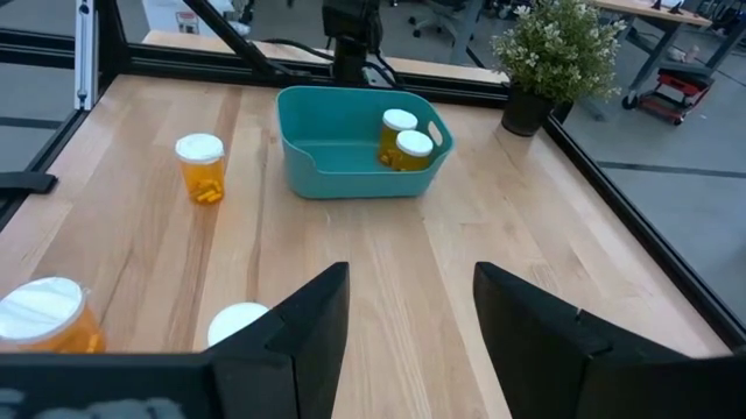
remaining stroke from the fingertips to the small amber bottle at <400, 121> ... 392 mm
gripper advance to level with the teal bin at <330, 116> ... 423 mm
the teal bin L/R of the fingertips ... left
